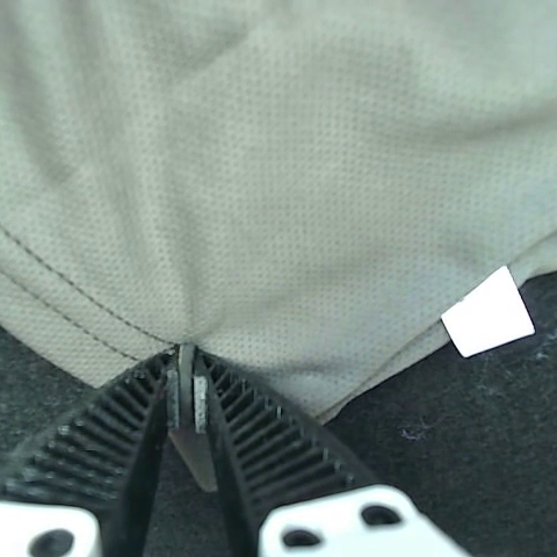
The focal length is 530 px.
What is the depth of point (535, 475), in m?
0.150
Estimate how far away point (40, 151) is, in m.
0.114
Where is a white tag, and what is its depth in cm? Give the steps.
Location: (490, 313)
Endpoints: (448, 332), (522, 298)
Apparent span = √((522 - 448)² + (332 - 298)²) = 81 px
True span ≈ 1.8 cm
Depth = focal length × true span / apparent span = 530 × 1.8 / 81 = 11.8 cm
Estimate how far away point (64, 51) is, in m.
0.108
